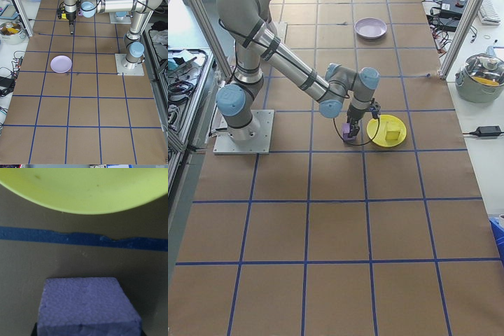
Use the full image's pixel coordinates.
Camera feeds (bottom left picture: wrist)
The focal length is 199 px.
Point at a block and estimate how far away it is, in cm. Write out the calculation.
Location: (88, 319)
Edge pixels: (38, 318), (141, 318)
Span in pixels = 141 - 38 = 103 px
Physical span ≈ 6.0 cm
Depth = focal length * physical span / span in pixels = 199 * 6.0 / 103 = 11.6 cm
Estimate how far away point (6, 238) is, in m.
0.15
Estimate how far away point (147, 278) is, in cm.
17.2
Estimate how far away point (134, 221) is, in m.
0.15
